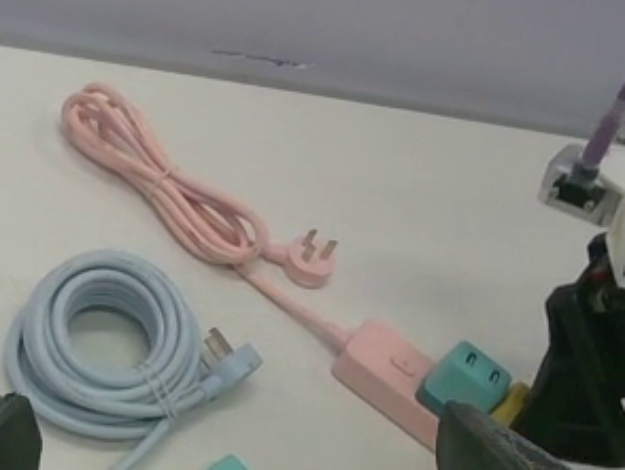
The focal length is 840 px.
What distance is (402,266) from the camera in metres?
0.66

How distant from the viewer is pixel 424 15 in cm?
80.5

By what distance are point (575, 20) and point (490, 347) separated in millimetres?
393

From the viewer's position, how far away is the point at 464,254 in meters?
0.71

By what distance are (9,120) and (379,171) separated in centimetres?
31.2

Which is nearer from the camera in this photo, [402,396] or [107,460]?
[107,460]

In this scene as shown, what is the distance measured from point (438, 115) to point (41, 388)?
1.751 feet

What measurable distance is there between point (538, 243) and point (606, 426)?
344mm

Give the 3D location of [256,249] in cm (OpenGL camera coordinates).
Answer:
(-3.9, -1.1, -57.0)

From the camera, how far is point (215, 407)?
1.618ft

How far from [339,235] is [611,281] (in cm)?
25.6

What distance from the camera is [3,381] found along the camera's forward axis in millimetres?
441

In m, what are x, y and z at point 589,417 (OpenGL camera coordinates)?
(0.150, -0.099, -0.451)

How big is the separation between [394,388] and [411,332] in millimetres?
90

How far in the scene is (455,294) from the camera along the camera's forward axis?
668 mm

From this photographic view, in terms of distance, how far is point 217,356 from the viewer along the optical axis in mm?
484

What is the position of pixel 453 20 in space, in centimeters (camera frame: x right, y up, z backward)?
(13.2, 20.0, -81.9)

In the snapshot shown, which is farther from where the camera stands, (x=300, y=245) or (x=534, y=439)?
(x=300, y=245)

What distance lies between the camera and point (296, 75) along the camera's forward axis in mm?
799

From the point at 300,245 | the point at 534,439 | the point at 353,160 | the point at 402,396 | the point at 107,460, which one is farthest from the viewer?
the point at 353,160

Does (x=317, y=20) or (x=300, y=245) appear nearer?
(x=300, y=245)

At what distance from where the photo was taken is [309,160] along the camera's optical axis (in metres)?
0.70

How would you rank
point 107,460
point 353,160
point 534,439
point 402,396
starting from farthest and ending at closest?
point 353,160 → point 402,396 → point 534,439 → point 107,460
